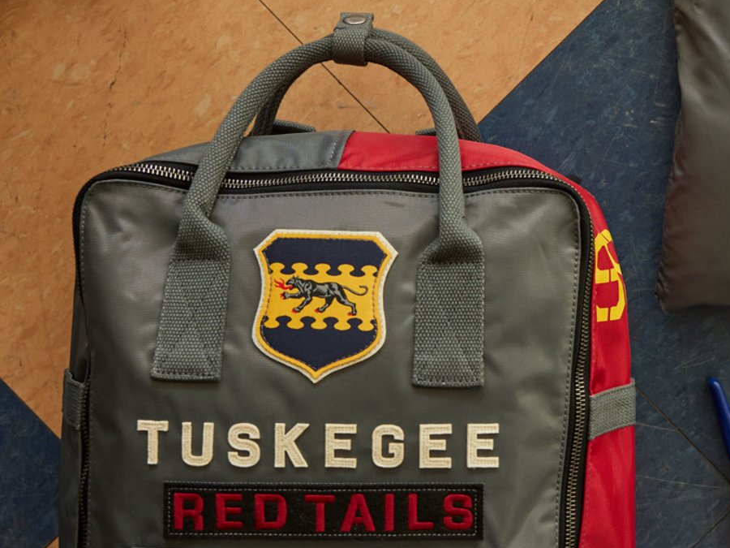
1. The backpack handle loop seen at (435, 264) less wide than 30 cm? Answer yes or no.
Yes
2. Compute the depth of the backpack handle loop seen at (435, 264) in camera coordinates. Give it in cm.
80.3 cm
